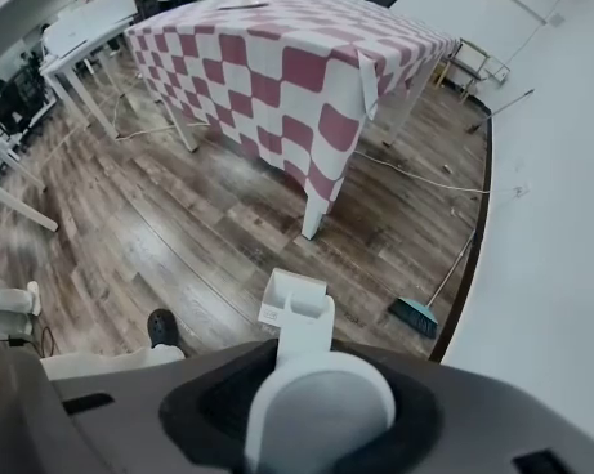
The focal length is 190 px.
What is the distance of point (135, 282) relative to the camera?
0.784 m

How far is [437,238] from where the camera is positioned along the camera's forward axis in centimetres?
93.5

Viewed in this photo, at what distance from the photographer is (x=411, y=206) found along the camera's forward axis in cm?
100.1

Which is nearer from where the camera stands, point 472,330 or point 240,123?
point 240,123

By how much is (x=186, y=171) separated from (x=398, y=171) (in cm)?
126.6

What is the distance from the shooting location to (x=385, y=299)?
31.79 inches

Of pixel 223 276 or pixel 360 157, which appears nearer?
pixel 223 276

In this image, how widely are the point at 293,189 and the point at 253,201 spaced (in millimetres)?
213

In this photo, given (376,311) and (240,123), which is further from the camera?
(376,311)

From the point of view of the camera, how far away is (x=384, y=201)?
3.282ft

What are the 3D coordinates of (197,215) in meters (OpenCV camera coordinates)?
(-0.499, -0.110, 0.926)

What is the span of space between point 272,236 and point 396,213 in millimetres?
665

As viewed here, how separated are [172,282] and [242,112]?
764 mm

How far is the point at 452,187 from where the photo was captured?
108.7 centimetres

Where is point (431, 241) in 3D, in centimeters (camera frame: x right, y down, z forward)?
(72.5, 1.8, 92.7)

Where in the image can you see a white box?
(294, 300)

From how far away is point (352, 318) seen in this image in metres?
0.773

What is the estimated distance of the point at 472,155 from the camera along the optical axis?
1252 millimetres
